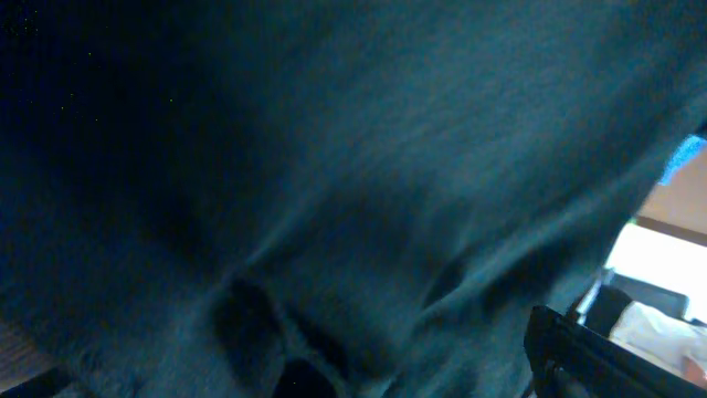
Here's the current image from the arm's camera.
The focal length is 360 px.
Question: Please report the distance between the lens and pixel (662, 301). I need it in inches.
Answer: Pixel (662, 301) lies at roughly 64.2 inches from the camera.

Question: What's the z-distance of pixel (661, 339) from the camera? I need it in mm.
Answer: The distance between the lens and pixel (661, 339) is 1282 millimeters.

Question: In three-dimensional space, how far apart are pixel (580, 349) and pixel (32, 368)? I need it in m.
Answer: The straight-line distance between pixel (580, 349) and pixel (32, 368) is 0.114 meters.

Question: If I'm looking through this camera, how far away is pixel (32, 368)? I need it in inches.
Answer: The z-distance from the camera to pixel (32, 368) is 2.9 inches.

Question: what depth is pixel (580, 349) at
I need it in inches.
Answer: Relative to the camera, pixel (580, 349) sits at a depth of 2.9 inches.

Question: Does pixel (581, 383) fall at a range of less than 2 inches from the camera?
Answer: no

